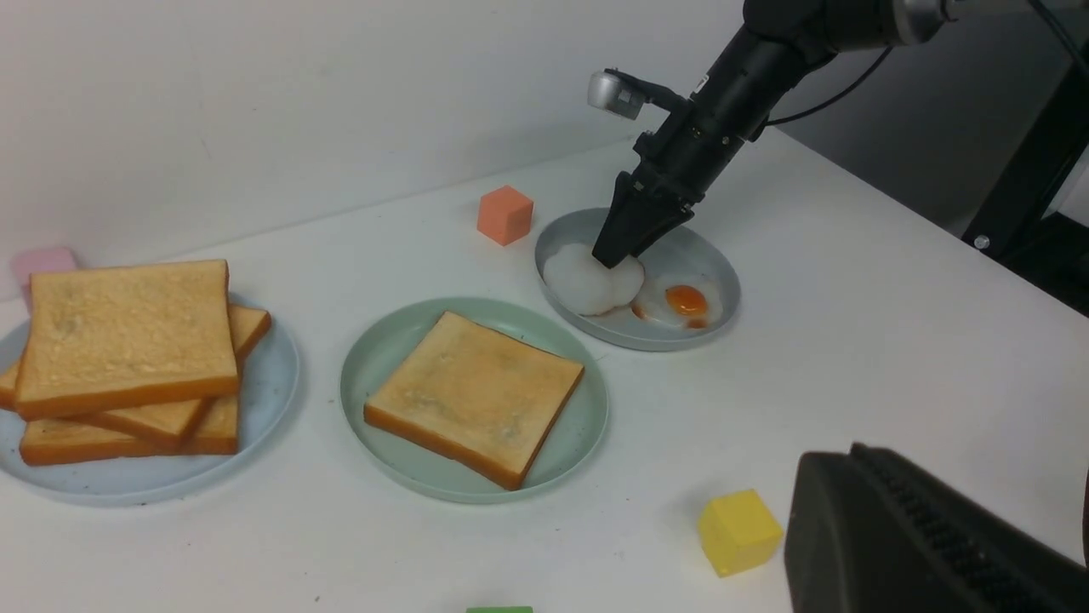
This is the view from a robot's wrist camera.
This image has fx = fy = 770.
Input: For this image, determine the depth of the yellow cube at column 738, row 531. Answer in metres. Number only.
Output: 0.473
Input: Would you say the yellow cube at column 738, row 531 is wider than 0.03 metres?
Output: Yes
